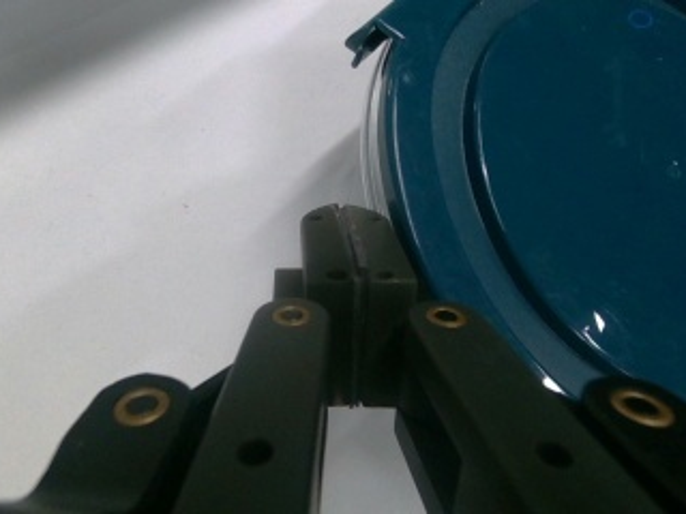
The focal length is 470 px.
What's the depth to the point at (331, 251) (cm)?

9.6 cm

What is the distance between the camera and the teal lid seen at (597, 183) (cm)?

12.9 cm

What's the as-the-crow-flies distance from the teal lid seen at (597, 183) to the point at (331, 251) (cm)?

8.0 cm

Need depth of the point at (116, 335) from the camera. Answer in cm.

13.0 cm

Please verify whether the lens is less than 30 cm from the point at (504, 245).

yes

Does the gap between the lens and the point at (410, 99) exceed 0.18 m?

no

